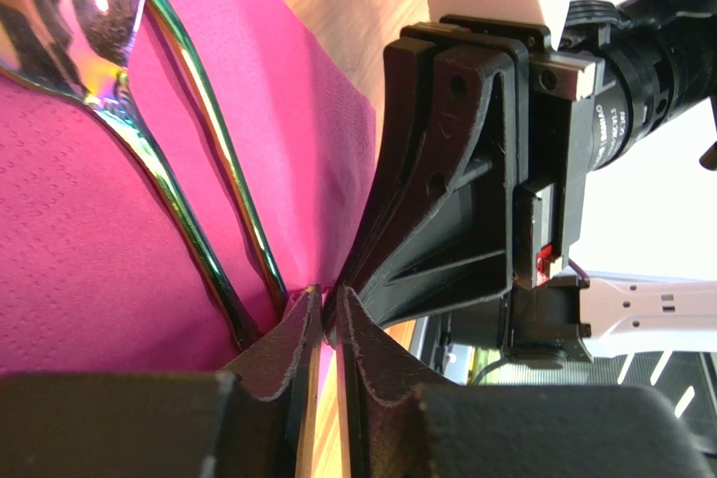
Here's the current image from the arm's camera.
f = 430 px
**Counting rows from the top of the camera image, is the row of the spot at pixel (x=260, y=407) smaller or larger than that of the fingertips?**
Larger.

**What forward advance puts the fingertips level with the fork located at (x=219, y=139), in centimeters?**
About 1.0 centimeters.

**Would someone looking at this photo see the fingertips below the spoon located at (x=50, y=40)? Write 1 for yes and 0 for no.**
1.

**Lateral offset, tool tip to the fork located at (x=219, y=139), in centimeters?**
Left 2.8 centimeters.

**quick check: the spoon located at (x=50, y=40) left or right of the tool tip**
Left.

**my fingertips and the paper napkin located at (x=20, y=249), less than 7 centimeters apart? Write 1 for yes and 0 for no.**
0

